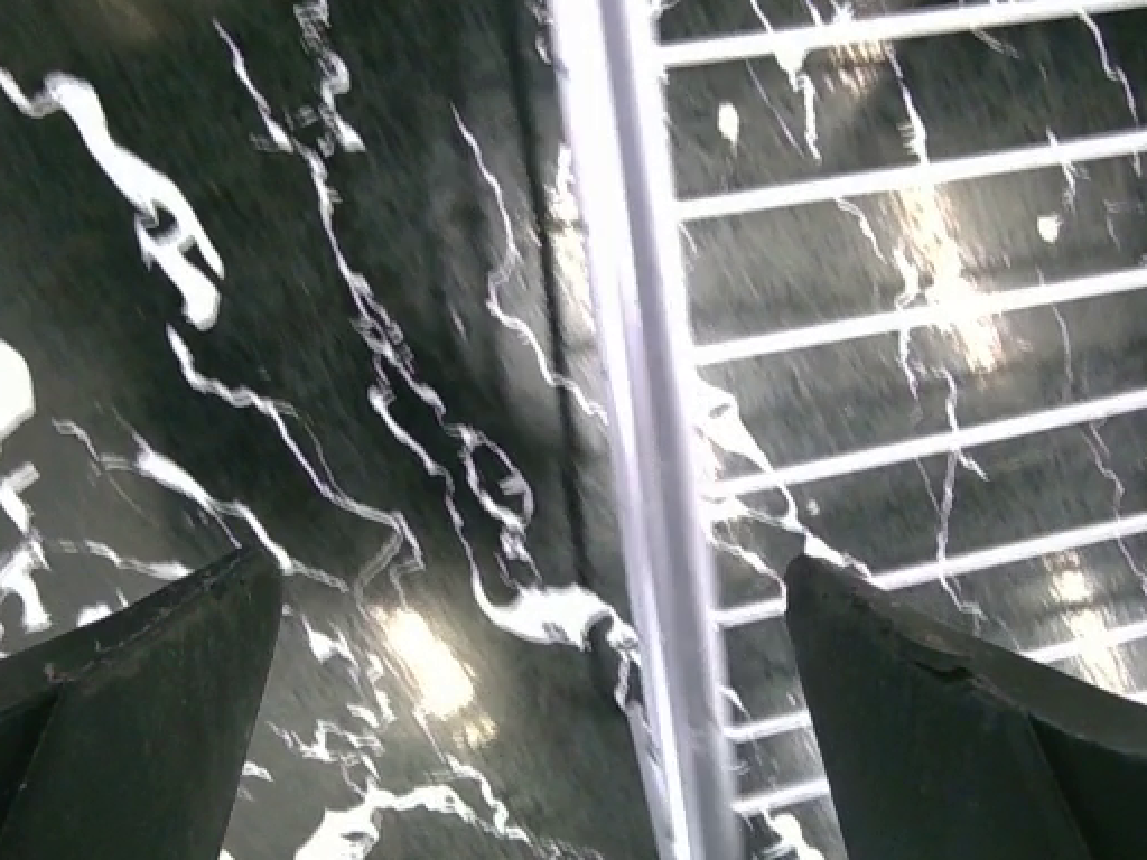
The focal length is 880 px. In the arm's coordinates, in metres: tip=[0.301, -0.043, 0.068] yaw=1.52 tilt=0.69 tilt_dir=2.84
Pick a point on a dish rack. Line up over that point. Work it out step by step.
Dish rack: pixel (612, 61)
Spot straight below the gripper: (489, 495)
Offset right in the image ≈ 0.026 m
Offset up in the image ≈ 0.096 m
Image right, in the arm's axes = (cos(yaw), sin(yaw)) = (cos(1.52), sin(1.52)) = (0.051, 0.999)
Image up, in the arm's axes = (-sin(yaw), cos(yaw)) = (-0.999, 0.051)
Move = offset right × image right + offset up × image up = 0.026 × (0.051, 0.999) + 0.096 × (-0.999, 0.051) = (-0.095, 0.031) m
Goal = tip + move = (0.301, -0.043) + (-0.095, 0.031) = (0.206, -0.012) m
Length of the move = √((-0.095)² + 0.031²) = 0.100 m
Lined up before moving (within 0.02 m)? 0.100 ≥ 0.02, so no
